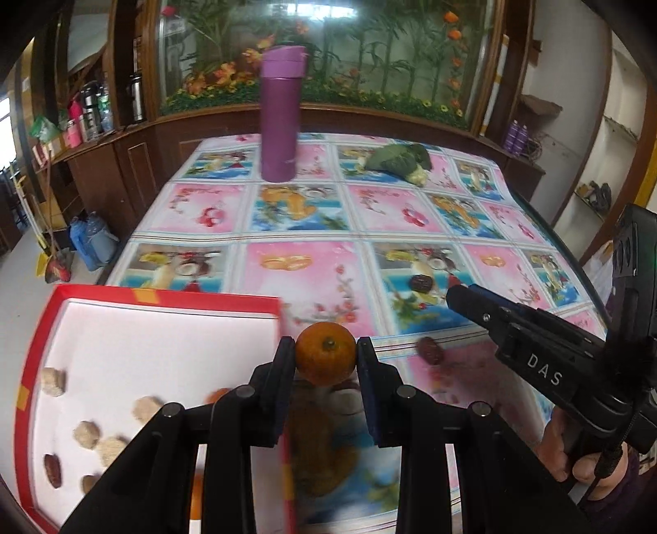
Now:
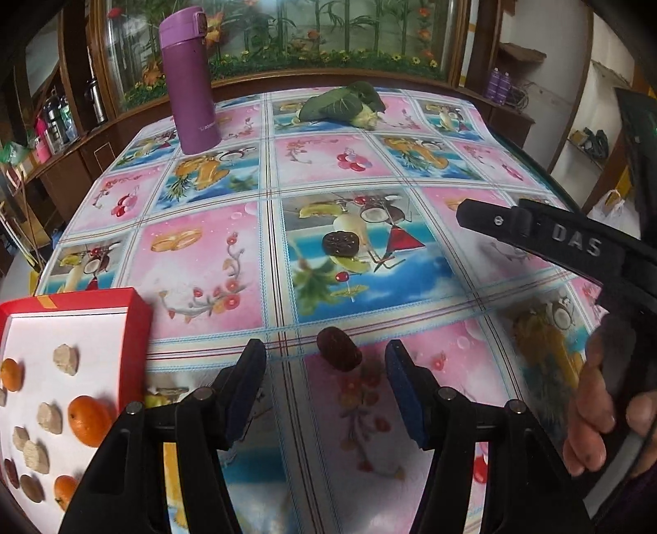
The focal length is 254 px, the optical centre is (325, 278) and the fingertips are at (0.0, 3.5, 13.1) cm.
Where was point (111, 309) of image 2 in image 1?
[246, 314]
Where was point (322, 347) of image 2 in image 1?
[422, 350]
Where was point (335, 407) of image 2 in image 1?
[428, 388]
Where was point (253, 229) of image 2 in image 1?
[354, 263]
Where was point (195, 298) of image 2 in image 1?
[319, 312]
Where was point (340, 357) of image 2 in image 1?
[432, 356]
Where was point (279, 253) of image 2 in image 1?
[378, 285]
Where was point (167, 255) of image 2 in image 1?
[280, 273]
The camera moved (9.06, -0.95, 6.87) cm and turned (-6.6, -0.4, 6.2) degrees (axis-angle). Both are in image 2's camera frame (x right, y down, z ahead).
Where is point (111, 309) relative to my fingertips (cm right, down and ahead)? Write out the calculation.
In image 1: (246, 314)
Lens distortion: too large to triangulate
Estimated depth: about 14.0 cm
Right of the camera: about -16.3 cm
Down from the camera: about 2.4 cm
Offset = (right, down, depth) - fingertips = (-16.3, 2.4, 14.0) - (0.0, 3.5, 13.1) = (-16.3, -1.1, 0.9) cm
Between the fingers? no
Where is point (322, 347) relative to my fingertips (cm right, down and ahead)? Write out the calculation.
In image 1: (422, 350)
Lens distortion: too large to triangulate
Estimated depth: about 13.9 cm
Right of the camera = (x - centre x) * depth / focal length = (322 - 325) * 13.9 / 254 = -0.2 cm
Down from the camera = (y - centre y) * depth / focal length = (347 - 278) * 13.9 / 254 = 3.8 cm
Offset = (right, down, depth) - fingertips = (-0.2, 3.8, 13.9) - (0.0, 3.5, 13.1) = (-0.2, 0.3, 0.8) cm
Between the fingers? maybe
